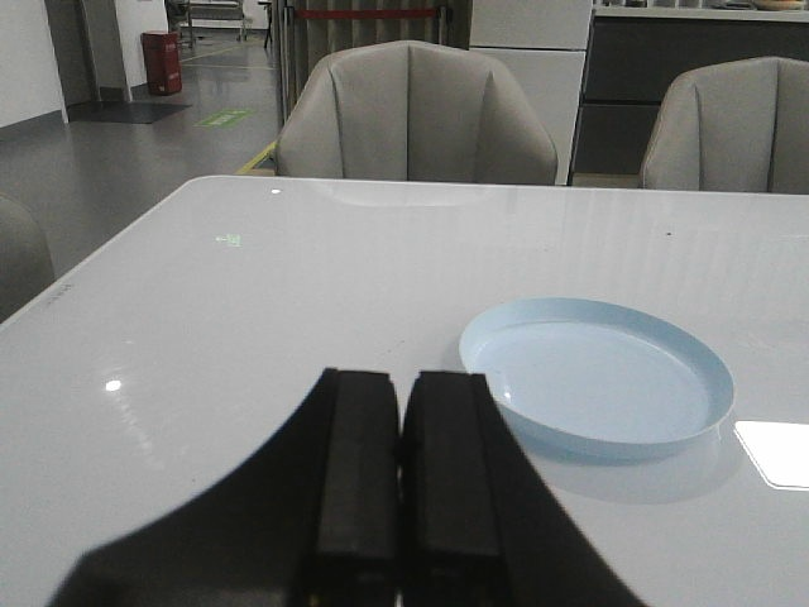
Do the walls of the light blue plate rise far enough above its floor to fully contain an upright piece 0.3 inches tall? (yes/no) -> Yes.
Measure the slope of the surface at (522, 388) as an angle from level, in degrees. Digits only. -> 0
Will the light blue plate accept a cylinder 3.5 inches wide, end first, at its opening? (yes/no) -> Yes.
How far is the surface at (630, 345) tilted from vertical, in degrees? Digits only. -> 90
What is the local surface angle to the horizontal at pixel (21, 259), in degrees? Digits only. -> 80
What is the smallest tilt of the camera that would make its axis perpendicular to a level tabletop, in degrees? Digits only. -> 63
